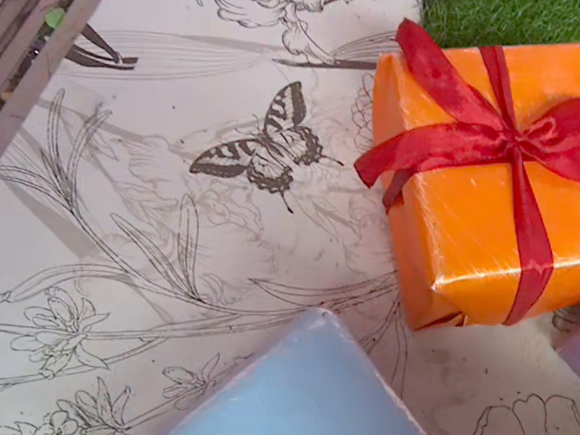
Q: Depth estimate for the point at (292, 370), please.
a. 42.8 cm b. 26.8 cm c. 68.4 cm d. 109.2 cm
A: b
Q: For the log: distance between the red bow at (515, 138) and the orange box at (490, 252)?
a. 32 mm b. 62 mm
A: b
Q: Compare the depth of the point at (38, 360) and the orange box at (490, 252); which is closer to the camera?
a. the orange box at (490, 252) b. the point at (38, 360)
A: a
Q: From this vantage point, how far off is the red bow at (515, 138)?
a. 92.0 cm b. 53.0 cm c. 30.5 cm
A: c
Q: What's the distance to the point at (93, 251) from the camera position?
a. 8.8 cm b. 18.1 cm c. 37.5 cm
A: c
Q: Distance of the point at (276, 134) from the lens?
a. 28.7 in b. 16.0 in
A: b
